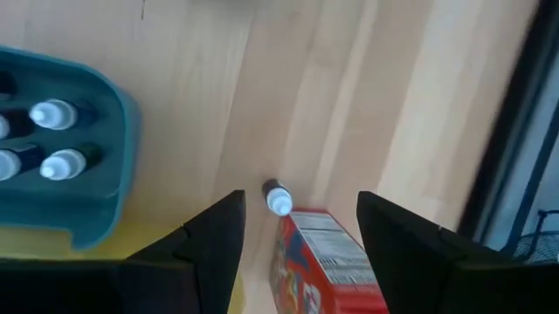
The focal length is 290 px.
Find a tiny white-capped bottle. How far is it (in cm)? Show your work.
Position in the image: (277, 201)
Edges: (268, 206), (286, 188)
Size in pixels = √((286 - 268)² + (206 - 188)²) = 25 px
True size ≈ 1.8 cm
Depth = focal length × true size / size in pixels = 290 × 1.8 / 25 = 20.9 cm
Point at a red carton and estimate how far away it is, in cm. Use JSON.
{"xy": [327, 256], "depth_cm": 16.7}
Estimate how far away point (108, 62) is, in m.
0.196
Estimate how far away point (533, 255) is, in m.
0.278
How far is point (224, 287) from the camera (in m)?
0.079
